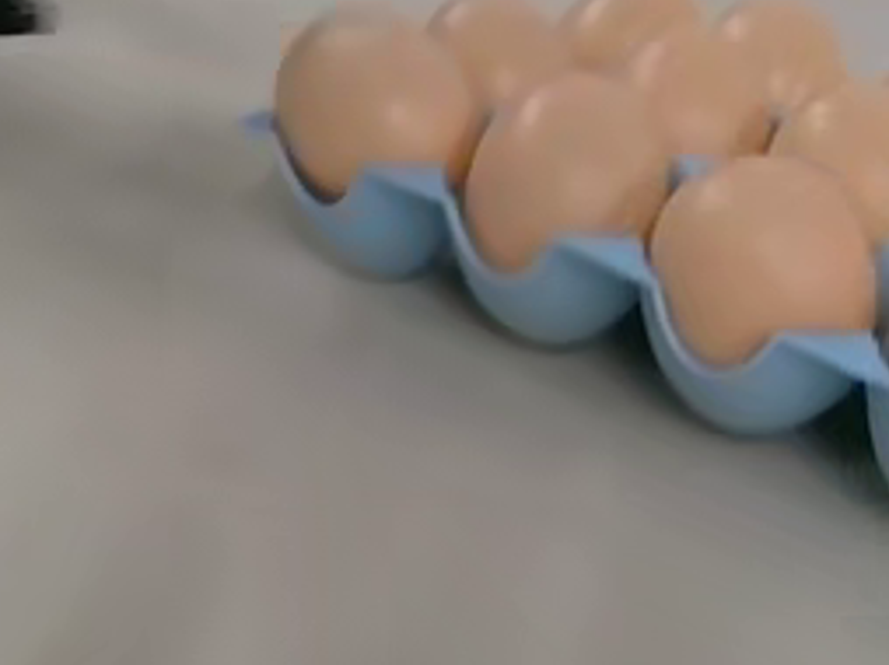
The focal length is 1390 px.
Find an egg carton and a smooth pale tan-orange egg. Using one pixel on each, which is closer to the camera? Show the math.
Egg carton: at (397, 222), depth ~ 28.9 cm
Smooth pale tan-orange egg: at (761, 253), depth ~ 24.0 cm
Depths: 24.0 < 28.9
Closer: smooth pale tan-orange egg
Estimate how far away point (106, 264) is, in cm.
30.3
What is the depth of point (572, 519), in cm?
24.3
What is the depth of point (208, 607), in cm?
21.3
